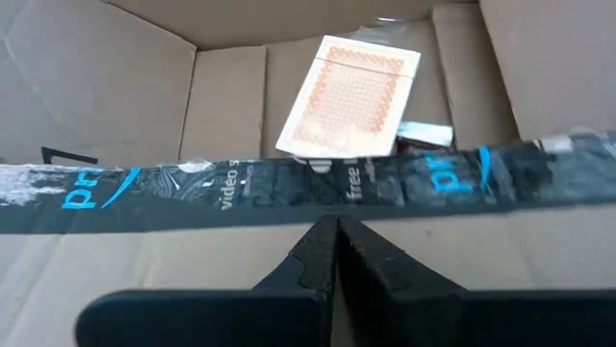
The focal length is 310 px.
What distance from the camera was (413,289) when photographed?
58mm

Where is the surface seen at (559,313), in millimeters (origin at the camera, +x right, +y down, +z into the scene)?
(29, 16, 35)

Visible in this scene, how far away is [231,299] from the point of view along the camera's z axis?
1.34 inches

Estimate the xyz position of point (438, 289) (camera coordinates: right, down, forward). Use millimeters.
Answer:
(24, 21, 58)

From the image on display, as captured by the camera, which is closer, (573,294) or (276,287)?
(573,294)

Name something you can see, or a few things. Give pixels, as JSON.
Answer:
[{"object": "patterned card pack", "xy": [351, 96]}]

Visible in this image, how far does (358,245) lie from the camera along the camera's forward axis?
0.262 ft

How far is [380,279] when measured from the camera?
2.50 inches

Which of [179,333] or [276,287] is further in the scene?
[276,287]

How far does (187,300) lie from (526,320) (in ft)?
0.127

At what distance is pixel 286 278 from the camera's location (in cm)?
6.3

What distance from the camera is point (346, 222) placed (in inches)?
3.85

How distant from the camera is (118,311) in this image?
1.36 inches

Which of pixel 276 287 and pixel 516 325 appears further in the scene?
pixel 276 287

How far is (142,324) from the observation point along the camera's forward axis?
3.5 centimetres

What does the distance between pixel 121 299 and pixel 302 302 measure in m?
0.020
